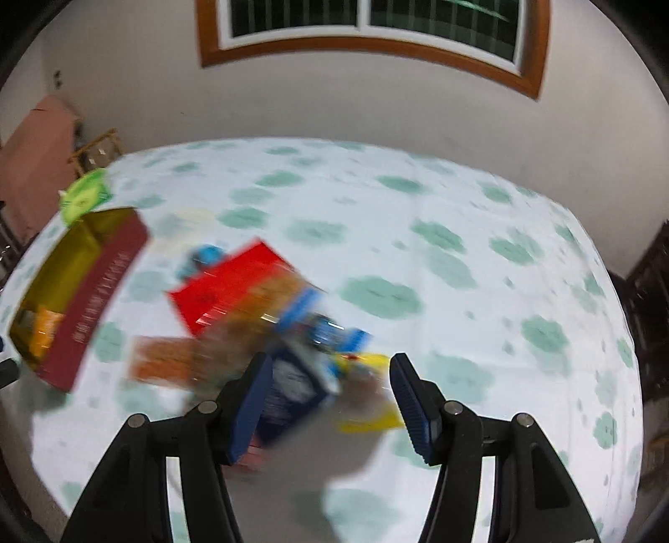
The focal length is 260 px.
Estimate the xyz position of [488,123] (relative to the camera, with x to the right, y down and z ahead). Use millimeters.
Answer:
(669, -692, 753)

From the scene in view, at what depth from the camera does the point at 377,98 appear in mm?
829

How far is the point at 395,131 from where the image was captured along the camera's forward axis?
0.926 meters

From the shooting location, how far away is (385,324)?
20.6 cm

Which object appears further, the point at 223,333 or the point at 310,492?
the point at 223,333

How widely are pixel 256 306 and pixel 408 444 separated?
15.1cm

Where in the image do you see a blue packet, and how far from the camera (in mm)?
(292,388), 157 mm

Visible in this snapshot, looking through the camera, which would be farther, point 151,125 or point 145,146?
point 145,146

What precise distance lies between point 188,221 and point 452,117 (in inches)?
41.66

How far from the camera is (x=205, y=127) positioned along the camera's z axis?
3.472 ft

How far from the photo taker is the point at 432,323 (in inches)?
8.11

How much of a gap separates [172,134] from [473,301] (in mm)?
1663

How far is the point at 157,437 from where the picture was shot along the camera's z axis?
0.056 m

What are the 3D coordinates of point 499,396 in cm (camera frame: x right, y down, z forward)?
(13.9, 8.8, 16.2)

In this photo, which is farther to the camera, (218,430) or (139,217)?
(139,217)

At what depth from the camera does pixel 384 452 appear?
14.4cm

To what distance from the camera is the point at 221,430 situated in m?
0.065

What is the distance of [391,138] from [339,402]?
1.107 meters
